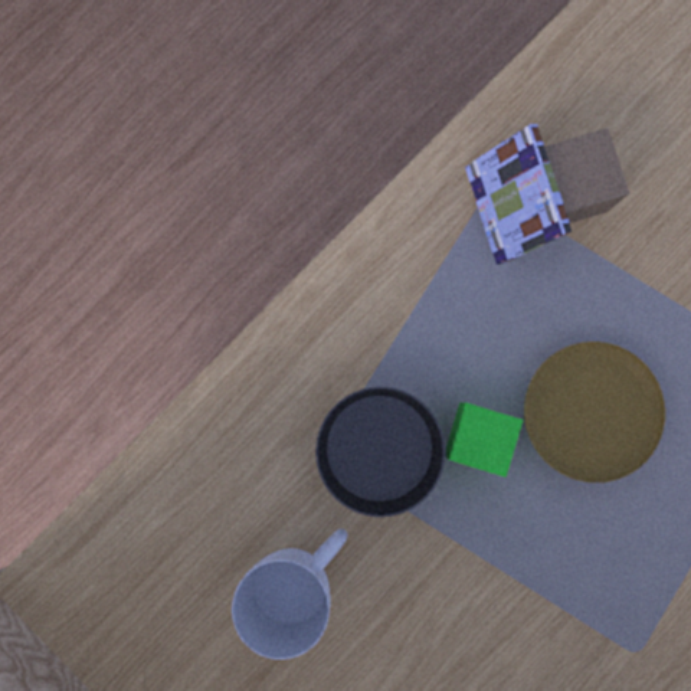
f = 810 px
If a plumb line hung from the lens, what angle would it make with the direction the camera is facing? 5 degrees.
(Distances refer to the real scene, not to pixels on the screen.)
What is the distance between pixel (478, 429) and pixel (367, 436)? 11cm.
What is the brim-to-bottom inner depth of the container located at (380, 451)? 6cm.
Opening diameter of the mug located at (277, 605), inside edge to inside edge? 8cm.
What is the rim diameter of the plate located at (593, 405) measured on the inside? 13cm.
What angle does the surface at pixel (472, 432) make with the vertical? 90 degrees.
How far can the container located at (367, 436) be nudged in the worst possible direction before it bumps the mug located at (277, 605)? 2cm.
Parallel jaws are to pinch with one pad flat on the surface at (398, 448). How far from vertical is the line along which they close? 0 degrees.
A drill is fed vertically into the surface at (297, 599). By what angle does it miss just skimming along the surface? 90 degrees.
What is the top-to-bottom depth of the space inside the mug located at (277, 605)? 8cm.
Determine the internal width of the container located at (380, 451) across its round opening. 11cm.
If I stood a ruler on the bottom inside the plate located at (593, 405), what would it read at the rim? 1cm.
